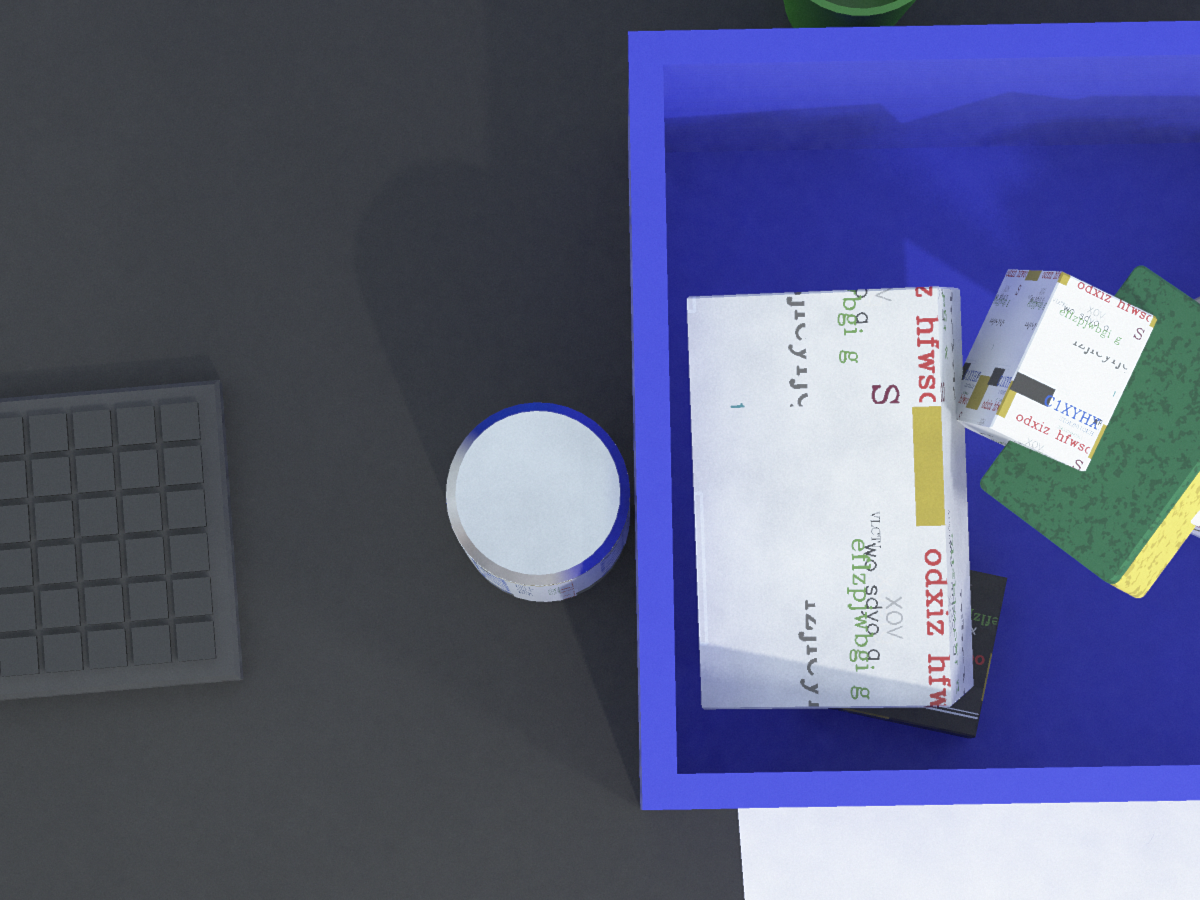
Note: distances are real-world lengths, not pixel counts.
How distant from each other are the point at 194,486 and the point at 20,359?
0.099 m

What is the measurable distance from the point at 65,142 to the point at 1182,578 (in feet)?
1.722

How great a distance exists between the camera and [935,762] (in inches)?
53.63

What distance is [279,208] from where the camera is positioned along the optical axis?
4.575 feet

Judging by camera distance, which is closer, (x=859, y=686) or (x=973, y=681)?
(x=859, y=686)

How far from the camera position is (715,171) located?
1.392 m

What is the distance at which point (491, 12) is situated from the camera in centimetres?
140.3

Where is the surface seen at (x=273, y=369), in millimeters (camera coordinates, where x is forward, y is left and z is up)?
(1386, 143, 35)

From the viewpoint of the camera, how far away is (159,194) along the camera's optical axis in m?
1.395

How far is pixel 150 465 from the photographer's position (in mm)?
1365

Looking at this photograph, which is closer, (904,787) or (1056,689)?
(904,787)

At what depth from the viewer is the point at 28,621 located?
135.8cm

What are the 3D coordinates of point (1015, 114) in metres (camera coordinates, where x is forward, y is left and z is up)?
(1.328, -0.174, 0.141)

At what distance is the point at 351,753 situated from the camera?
1368mm

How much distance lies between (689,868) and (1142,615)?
0.224 m

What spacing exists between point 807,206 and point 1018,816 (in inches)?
11.03

